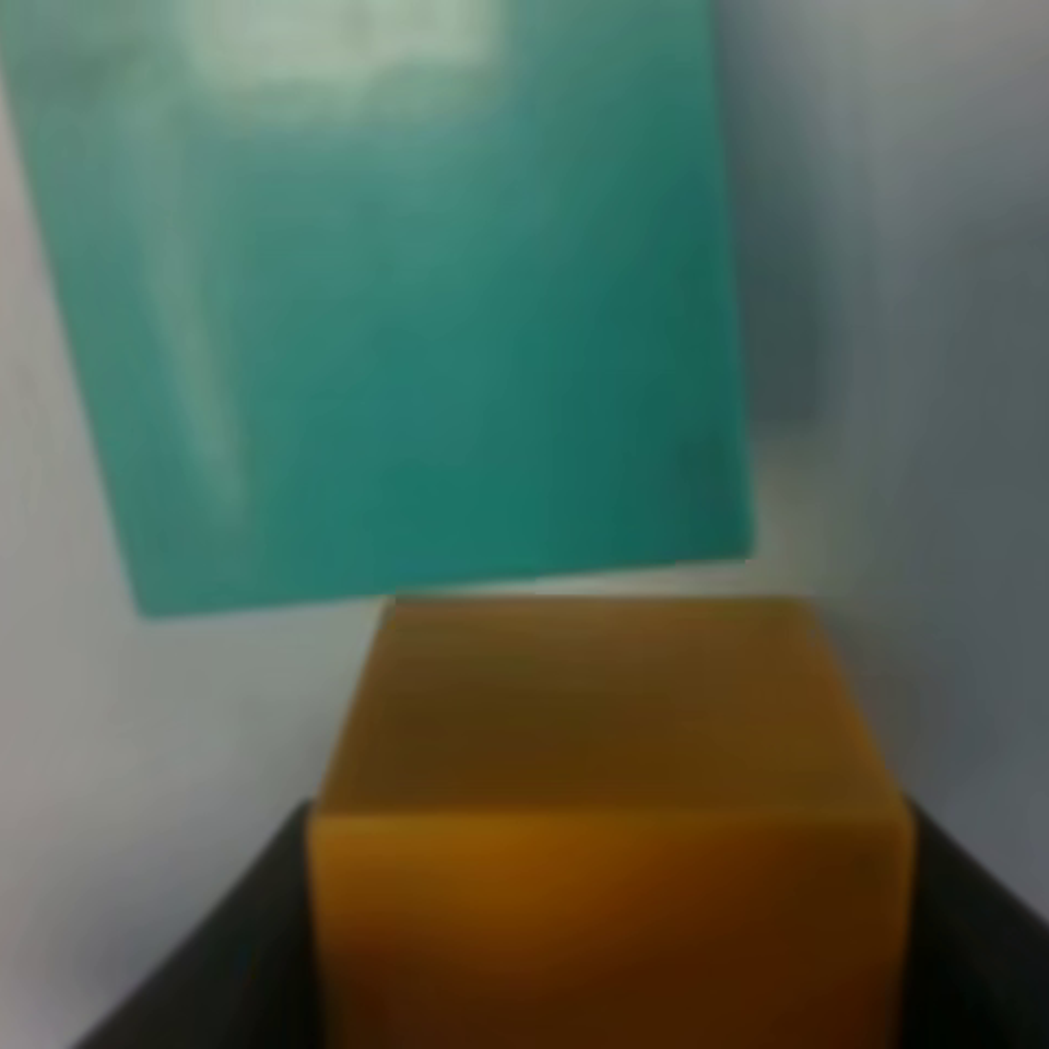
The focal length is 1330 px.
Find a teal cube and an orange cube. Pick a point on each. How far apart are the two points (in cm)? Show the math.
Teal cube: pixel (405, 307), depth ≈ 8.8 cm
Orange cube: pixel (613, 809), depth ≈ 9.9 cm
Offset in the image plane ≈ 3.8 cm
Depth offset = 9.9 - 8.8 = 1.1 cm
Straight-line distance = √(offset in the image plane² + depth offset²) = √(3.8² + 1.1²) = 4.0 cm
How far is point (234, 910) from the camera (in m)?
0.11
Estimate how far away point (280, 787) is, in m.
0.15
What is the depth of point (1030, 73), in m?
0.13
